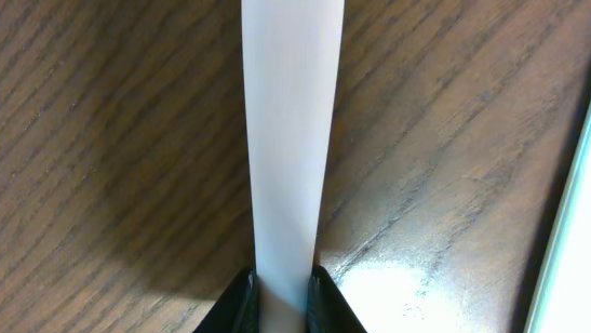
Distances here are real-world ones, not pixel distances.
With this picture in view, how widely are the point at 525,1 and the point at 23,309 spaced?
0.153 metres

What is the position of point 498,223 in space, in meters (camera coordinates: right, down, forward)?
(0.053, 0.015, 0.094)

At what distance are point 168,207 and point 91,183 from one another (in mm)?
21

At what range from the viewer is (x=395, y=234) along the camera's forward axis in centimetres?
9.4

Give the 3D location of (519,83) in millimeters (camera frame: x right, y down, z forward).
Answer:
(54, -20, 86)

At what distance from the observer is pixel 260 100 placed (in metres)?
0.081

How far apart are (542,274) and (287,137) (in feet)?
0.260

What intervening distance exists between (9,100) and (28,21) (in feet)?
0.065

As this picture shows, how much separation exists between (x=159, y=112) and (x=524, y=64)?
0.088m

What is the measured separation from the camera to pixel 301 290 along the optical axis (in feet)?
0.300

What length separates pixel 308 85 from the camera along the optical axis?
0.081 metres

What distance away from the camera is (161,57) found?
0.268ft

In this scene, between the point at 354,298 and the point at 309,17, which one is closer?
the point at 309,17

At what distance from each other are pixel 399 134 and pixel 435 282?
0.141ft

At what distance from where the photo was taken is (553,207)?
0.308 feet

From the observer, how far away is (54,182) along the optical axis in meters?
0.088

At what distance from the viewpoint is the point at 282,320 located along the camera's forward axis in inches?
3.62

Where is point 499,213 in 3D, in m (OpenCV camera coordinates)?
(0.053, 0.012, 0.094)

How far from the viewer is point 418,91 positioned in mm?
86
